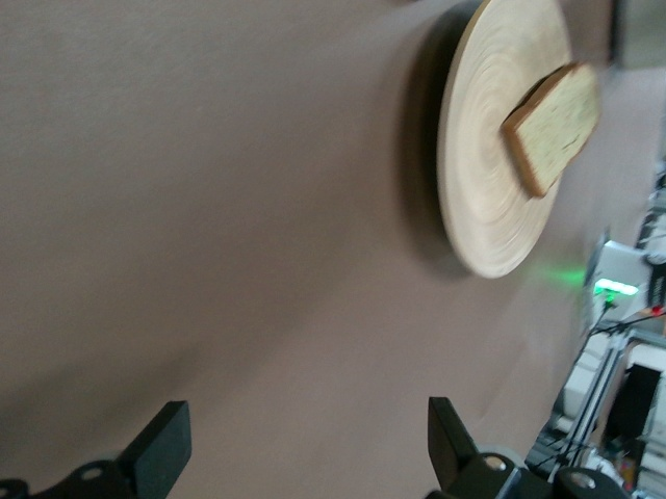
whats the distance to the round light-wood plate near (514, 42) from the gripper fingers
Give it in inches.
17 in
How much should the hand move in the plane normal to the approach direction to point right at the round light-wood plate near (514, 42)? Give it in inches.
8 in to the right, 10 in up
